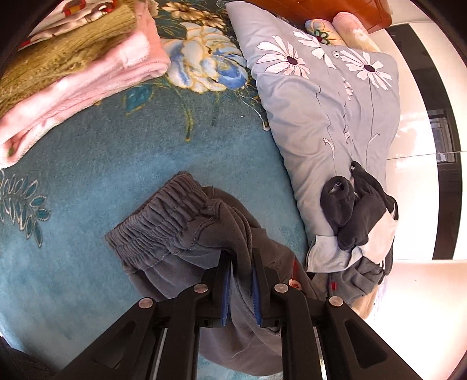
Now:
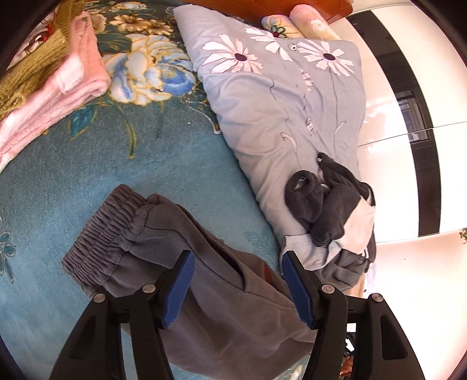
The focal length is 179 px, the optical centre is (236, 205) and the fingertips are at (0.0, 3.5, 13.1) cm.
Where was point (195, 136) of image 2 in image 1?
[247, 129]
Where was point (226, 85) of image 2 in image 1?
[279, 86]
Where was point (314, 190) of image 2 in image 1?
[347, 195]
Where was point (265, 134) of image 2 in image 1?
[310, 137]
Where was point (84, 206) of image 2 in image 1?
[135, 180]
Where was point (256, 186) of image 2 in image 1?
[297, 184]
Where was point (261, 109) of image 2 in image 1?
[308, 112]
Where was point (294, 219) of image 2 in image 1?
[326, 220]
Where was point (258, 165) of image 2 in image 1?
[301, 165]
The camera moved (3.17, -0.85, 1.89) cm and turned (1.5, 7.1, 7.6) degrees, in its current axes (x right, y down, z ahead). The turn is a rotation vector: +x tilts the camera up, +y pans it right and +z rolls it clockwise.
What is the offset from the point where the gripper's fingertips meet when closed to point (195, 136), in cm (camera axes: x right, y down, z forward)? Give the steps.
Match in image 1: (247, 129)
Lens distortion: too large to triangulate
Depth by eye ≈ 26.5 cm
Right of the camera ≈ -6.4 cm
Down from the camera ≈ -10.9 cm
From the fingertips = (right, down, depth) - fingertips = (-6.4, -10.9, 26.5) - (0.0, 3.5, 13.1) = (-6.4, -14.4, 13.4) cm
If I closed now, would that point be between the fingertips? no
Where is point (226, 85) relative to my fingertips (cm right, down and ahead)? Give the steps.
Match in image 1: (279, 86)
Lens distortion: too large to triangulate
Depth by eye ≈ 25.0 cm
Right of the camera ≈ -1.7 cm
Down from the camera ≈ -19.9 cm
From the fingertips = (right, down, depth) - fingertips = (-1.7, -19.9, 25.0) - (0.0, 3.5, 13.1) = (-1.7, -23.4, 11.9) cm
If I closed now, would that point be between the fingertips? no
